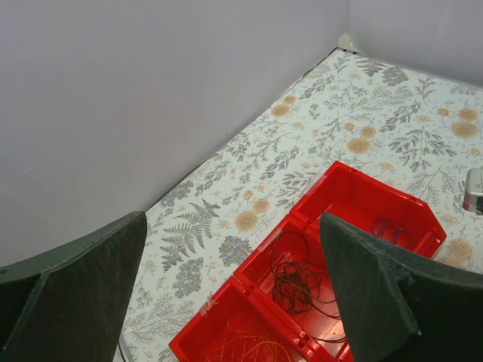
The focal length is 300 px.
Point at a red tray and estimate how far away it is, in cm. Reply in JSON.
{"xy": [348, 194], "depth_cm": 49.3}
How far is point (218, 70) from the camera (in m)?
0.56
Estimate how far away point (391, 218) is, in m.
0.45
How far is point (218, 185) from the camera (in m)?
0.61
